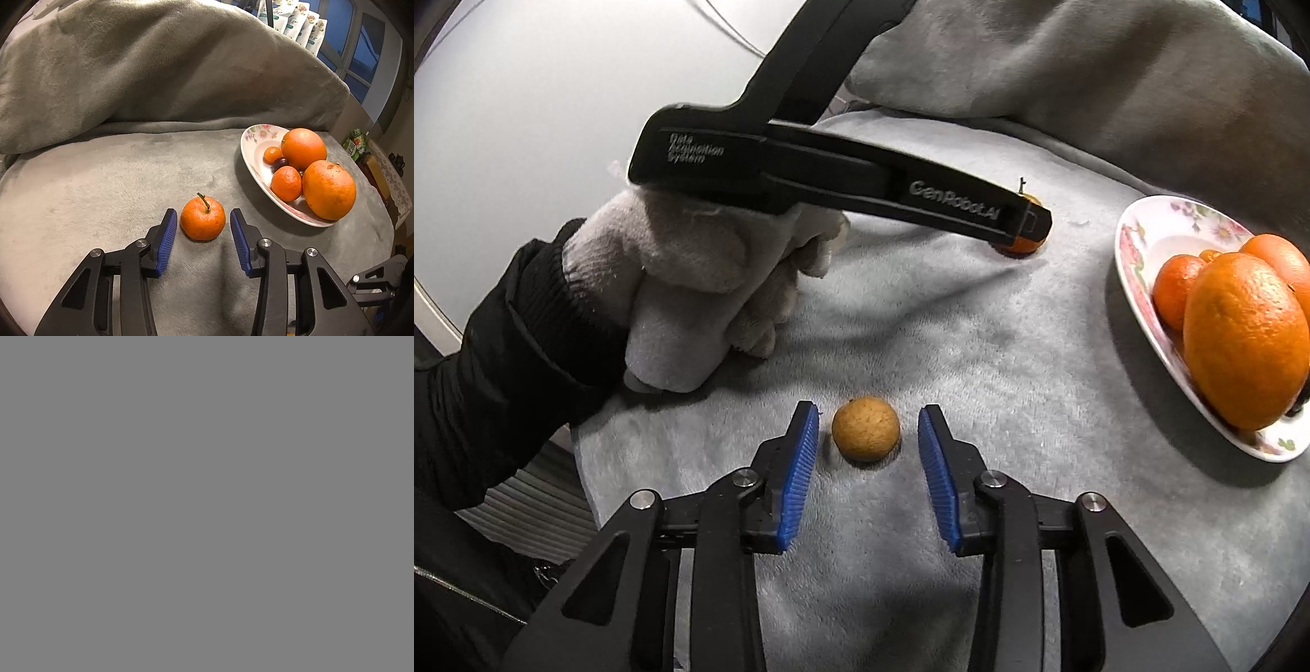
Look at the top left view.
the stemmed mandarin located at (202, 221) real width: 4 centimetres
camera-to-dark grape located at (280, 162) distance: 19 centimetres
farther of the flowered plate located at (249, 144) and the grey blanket located at (103, 181): the flowered plate
depth to the stemmed mandarin located at (202, 221): 11 centimetres
